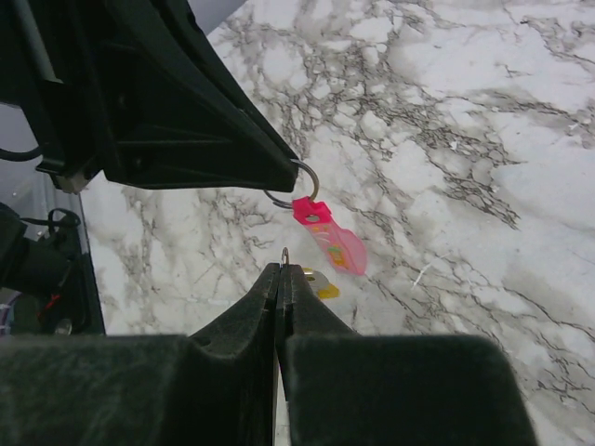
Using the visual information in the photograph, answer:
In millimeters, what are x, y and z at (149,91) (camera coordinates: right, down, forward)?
(-61, -54, 148)

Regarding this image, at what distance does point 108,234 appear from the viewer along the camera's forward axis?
0.480m

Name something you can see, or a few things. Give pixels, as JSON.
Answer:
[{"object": "keyring", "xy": [314, 177]}]

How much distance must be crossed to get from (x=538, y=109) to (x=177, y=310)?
378 millimetres

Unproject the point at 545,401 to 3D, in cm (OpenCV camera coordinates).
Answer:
(14.8, 10.7, 21.8)

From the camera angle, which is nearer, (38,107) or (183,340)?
(183,340)

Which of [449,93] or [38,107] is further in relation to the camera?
[449,93]

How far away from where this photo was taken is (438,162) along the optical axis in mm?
317

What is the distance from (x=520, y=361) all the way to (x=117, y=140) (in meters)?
0.262

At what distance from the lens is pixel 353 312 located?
29.2 cm

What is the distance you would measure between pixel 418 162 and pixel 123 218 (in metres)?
0.376

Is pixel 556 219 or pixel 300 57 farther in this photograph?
pixel 300 57

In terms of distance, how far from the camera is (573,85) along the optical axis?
0.966ft

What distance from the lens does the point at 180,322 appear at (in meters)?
0.364

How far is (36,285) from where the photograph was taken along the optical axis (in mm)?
440

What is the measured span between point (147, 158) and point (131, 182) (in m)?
0.014

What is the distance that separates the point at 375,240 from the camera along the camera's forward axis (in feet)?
1.022

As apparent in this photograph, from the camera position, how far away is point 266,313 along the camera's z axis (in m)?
0.092
